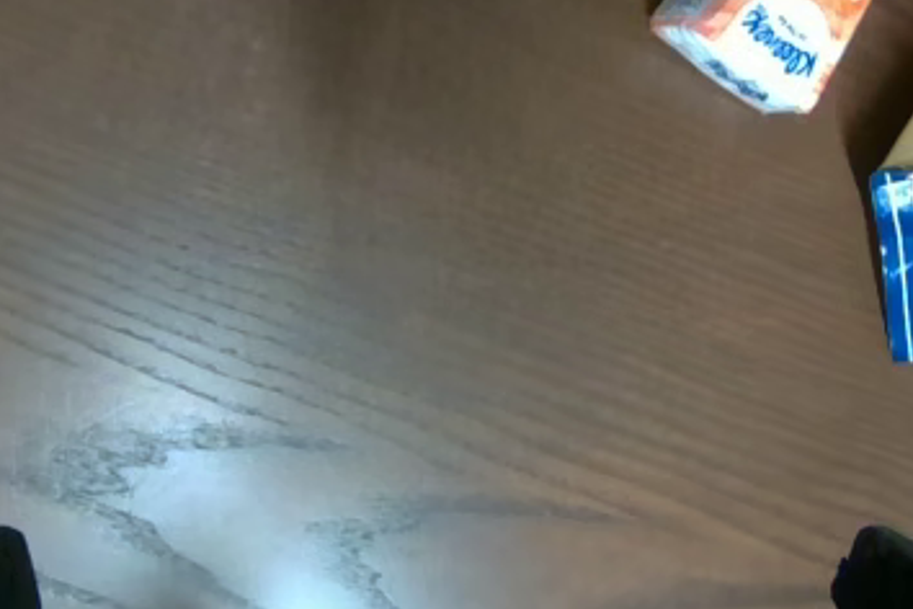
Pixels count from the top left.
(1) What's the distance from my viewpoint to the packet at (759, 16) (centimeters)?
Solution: The range from the camera to the packet at (759, 16) is 24.5 cm.
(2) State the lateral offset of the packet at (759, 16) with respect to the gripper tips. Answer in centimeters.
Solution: The horizontal offset in the image from the tool tip to the packet at (759, 16) is 9.7 cm right.
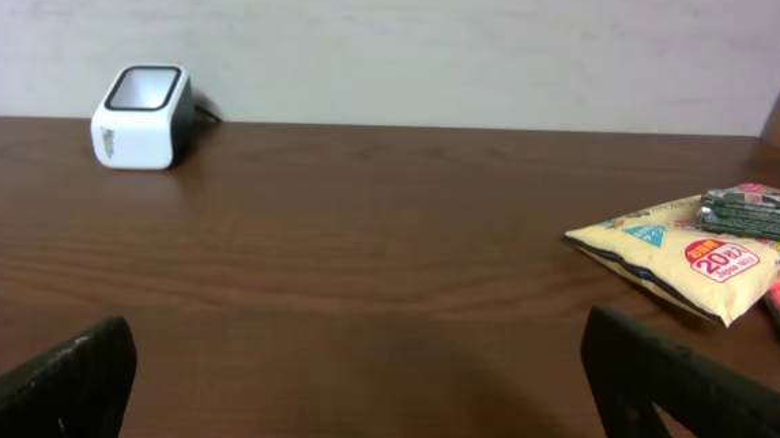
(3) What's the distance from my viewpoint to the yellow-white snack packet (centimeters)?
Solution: The range from the camera to the yellow-white snack packet is 29.5 cm.
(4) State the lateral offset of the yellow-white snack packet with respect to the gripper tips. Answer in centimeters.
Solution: The horizontal offset in the image from the tool tip to the yellow-white snack packet is 24.1 cm right.
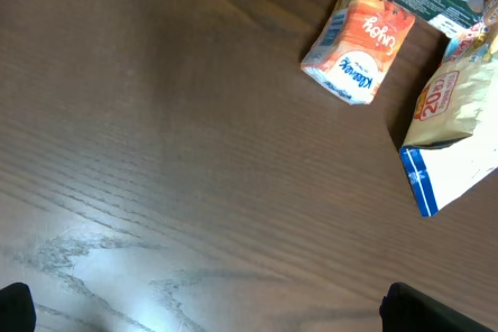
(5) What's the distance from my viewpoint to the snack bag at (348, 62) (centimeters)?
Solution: The range from the camera to the snack bag at (348, 62) is 24.7 cm.
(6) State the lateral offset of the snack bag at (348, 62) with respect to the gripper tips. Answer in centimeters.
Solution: The horizontal offset in the image from the tool tip to the snack bag at (348, 62) is 9.9 cm right.
